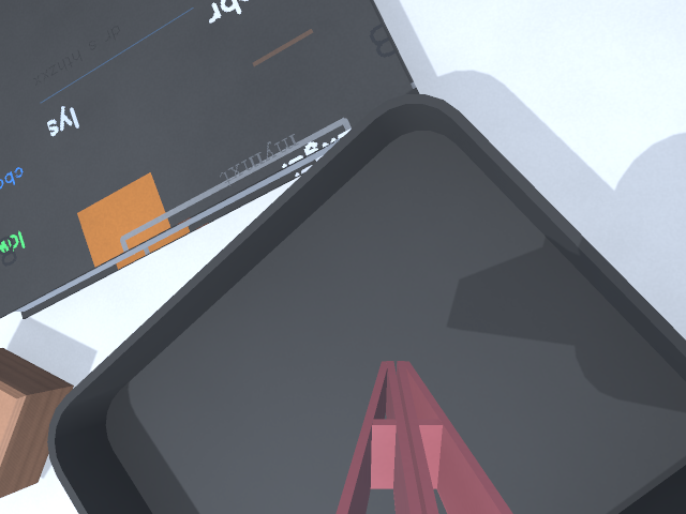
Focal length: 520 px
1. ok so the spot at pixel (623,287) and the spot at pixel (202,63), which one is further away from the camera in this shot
the spot at pixel (202,63)
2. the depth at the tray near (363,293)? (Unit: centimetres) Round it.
Roughly 14 cm.
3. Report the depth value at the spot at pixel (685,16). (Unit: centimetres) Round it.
Depth: 13 cm.
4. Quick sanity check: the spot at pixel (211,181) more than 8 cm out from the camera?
yes
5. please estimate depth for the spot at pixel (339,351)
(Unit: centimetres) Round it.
Its depth is about 14 cm.
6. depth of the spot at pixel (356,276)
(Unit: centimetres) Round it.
It's 14 cm away.
